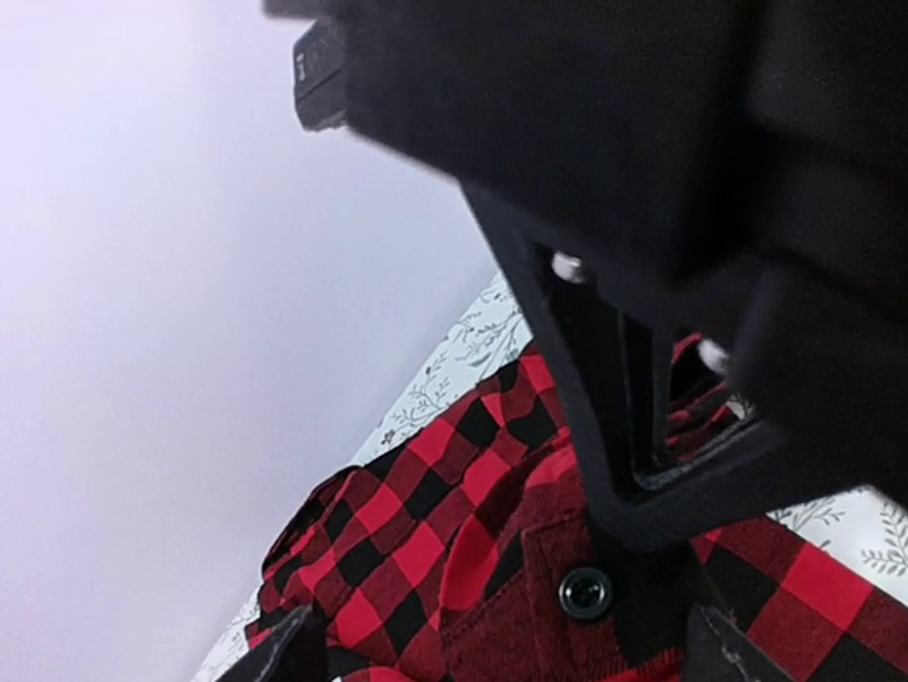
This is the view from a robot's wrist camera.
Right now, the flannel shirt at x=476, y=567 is 6.2 centimetres from the gripper tips.
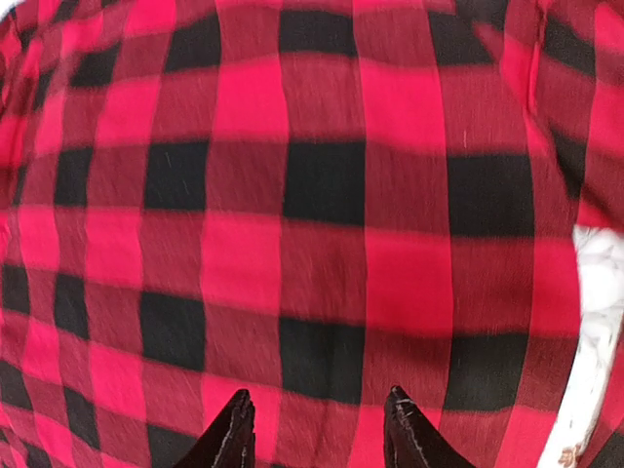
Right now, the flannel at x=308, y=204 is 8.3 centimetres from the gripper tips.
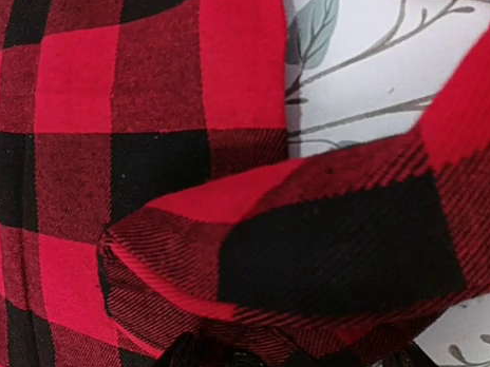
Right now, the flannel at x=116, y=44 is 11.4 centimetres from the gripper tips.
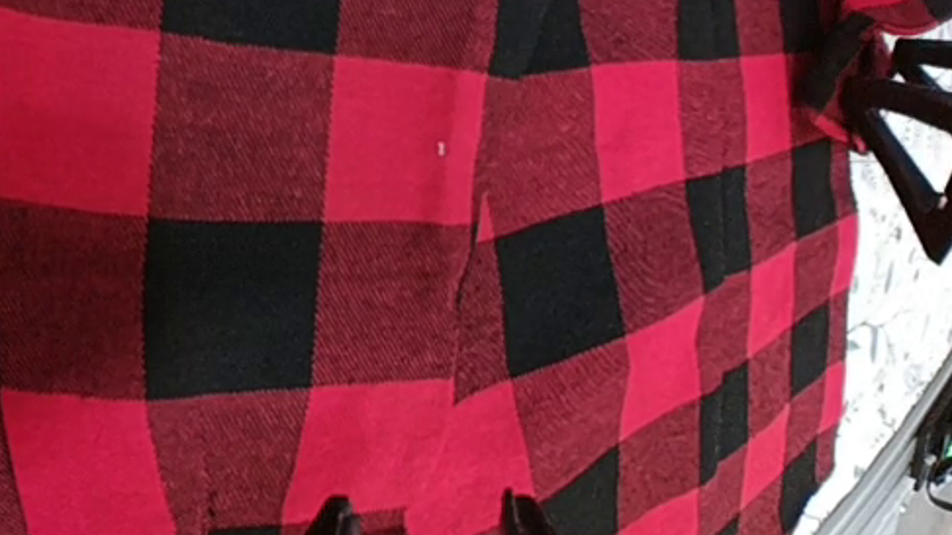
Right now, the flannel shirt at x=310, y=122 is 8.2 centimetres from the gripper tips.
